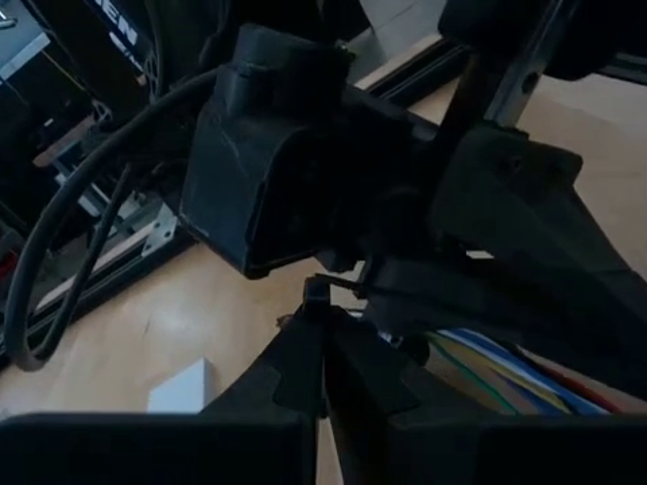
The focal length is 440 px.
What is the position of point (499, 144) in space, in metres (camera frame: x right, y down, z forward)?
(0.048, -0.027, 0.125)

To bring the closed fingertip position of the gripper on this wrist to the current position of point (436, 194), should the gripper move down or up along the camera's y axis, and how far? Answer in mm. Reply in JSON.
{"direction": "up", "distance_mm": 35}

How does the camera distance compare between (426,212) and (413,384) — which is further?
(426,212)

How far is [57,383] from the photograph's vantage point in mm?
423

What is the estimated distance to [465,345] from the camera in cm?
19.9

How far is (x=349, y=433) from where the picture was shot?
0.081 meters

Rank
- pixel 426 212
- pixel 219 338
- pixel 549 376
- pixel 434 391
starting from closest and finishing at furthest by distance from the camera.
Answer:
1. pixel 434 391
2. pixel 426 212
3. pixel 549 376
4. pixel 219 338

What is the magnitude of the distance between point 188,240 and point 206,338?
0.182m

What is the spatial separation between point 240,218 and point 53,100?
4.407 meters

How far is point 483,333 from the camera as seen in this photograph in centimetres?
14.0

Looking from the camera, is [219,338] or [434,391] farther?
[219,338]

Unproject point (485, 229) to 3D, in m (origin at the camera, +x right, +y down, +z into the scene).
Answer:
(0.046, -0.004, 0.129)

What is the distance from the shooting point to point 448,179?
133mm

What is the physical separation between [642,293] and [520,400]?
3.28 inches

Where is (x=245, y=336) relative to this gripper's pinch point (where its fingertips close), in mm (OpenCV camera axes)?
(-57, 47, 200)

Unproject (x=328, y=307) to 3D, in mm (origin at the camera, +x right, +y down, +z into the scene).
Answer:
(1, 15, 101)

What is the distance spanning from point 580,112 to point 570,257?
223mm

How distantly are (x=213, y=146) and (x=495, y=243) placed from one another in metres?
0.086

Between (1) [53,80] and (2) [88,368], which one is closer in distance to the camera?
(2) [88,368]

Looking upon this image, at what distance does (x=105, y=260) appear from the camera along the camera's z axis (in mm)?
575

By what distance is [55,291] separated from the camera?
629 mm

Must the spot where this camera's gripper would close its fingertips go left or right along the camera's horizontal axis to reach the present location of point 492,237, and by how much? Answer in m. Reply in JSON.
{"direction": "right", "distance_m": 0.047}

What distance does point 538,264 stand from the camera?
0.123m

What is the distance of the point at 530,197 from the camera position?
0.413 ft

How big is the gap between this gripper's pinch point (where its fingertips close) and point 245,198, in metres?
0.040

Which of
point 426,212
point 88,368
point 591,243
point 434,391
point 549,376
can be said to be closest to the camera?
point 434,391

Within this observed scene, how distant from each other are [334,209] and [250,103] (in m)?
0.044
